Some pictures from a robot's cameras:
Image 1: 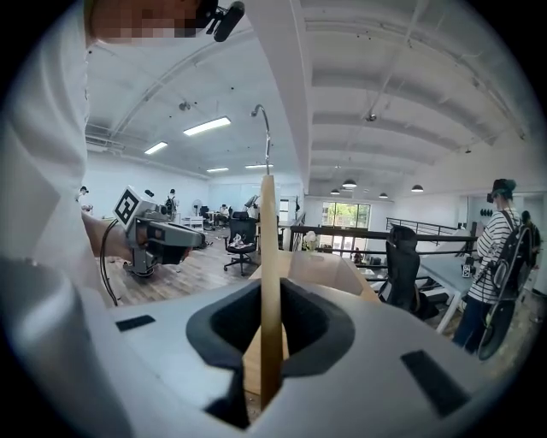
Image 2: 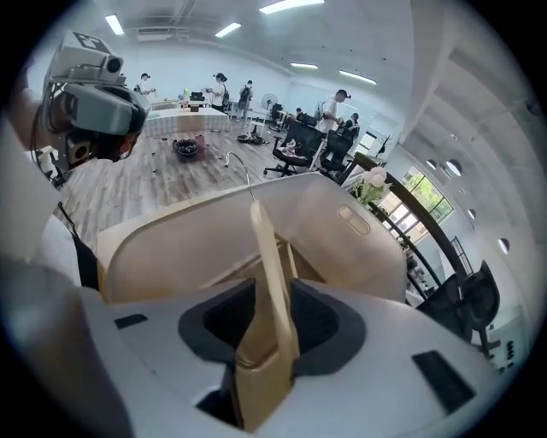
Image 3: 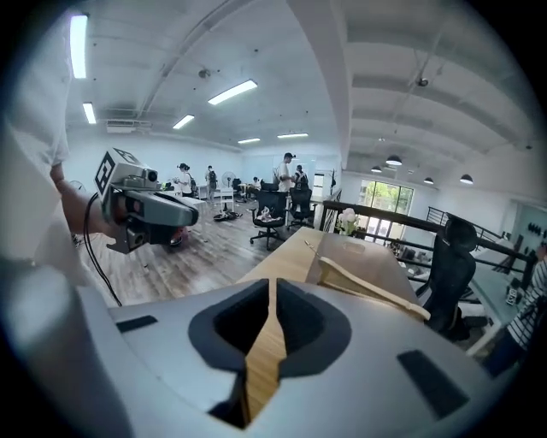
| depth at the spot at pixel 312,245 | 0.9 m |
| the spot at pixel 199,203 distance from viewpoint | 1.9 m |
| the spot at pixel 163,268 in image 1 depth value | 1.9 m |
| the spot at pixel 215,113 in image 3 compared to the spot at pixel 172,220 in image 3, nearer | the spot at pixel 172,220 in image 3 |
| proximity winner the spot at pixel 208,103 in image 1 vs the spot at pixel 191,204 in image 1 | the spot at pixel 208,103 in image 1 |
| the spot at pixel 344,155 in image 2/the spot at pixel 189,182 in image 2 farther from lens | the spot at pixel 344,155 in image 2 |
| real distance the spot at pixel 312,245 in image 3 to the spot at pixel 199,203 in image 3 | 1.9 m |
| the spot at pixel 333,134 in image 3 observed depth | 4.4 m |
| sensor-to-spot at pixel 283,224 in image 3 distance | 2.2 m |
